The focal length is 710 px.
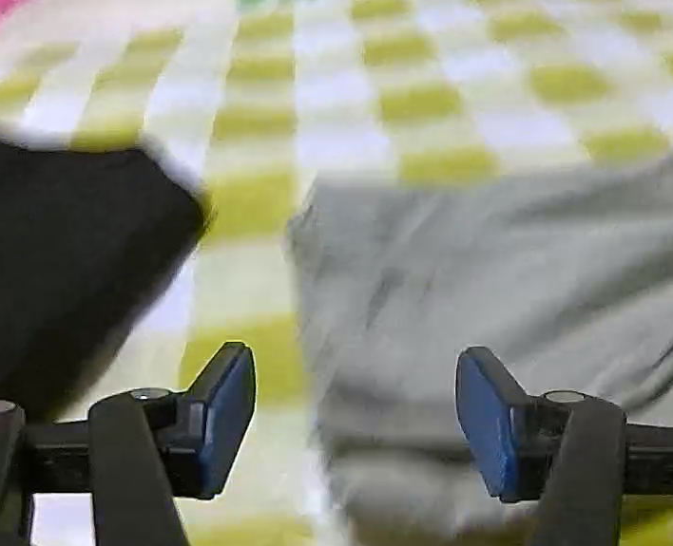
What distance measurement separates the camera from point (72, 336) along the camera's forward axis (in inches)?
11.70

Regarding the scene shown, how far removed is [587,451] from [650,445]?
0.01m

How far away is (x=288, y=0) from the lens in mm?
711

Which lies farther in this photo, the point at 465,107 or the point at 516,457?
the point at 465,107

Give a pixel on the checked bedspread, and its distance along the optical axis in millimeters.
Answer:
(425,67), 523 millimeters

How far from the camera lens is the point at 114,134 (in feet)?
1.58

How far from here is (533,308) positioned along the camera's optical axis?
0.820ft

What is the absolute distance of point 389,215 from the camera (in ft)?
0.99

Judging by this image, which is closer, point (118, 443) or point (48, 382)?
point (118, 443)

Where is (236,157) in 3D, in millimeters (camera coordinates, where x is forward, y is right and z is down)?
(428, -62, -70)

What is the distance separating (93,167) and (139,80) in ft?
0.66

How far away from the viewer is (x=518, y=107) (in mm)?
448

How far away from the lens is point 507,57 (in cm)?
51.5

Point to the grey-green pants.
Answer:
(586, 286)

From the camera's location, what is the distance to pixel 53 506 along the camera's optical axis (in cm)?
24.7

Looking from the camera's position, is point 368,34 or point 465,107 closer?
point 465,107

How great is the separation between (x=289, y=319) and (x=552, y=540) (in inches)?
9.76

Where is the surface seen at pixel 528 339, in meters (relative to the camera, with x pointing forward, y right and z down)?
(0.244, 0.067, 0.024)
